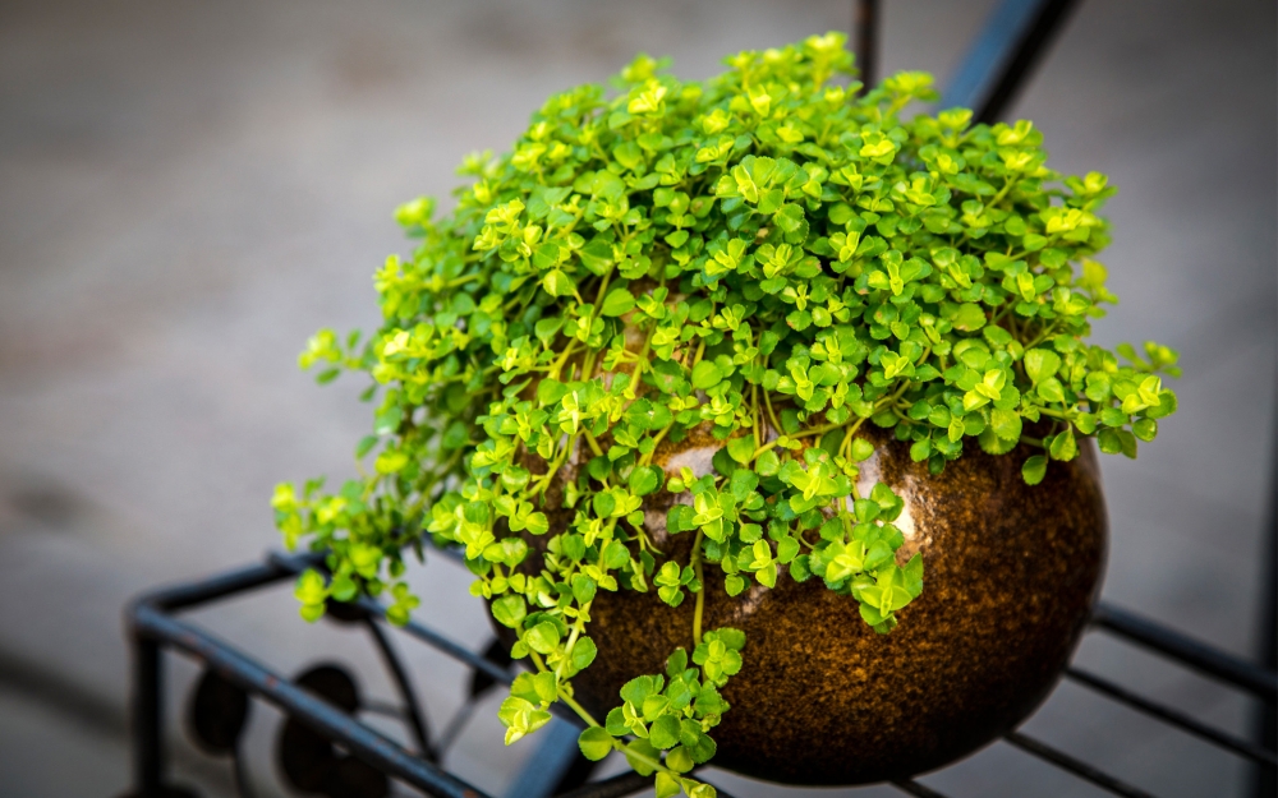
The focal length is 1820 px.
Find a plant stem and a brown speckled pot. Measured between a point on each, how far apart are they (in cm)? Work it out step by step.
Plant stem: pixel (700, 590), depth: about 49.8 cm
Brown speckled pot: pixel (908, 670), depth: about 50.3 cm
Gap across the image: about 6.2 cm
Depth gap = 50.3 - 49.8 = 0.5 cm
Straight-line distance = sqrt(gap across the image^2 + depth gap^2) = sqrt(6.2^2 + 0.5^2) = 6.2 cm
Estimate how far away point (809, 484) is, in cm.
47.6
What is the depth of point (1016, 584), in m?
0.51
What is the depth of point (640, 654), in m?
0.51
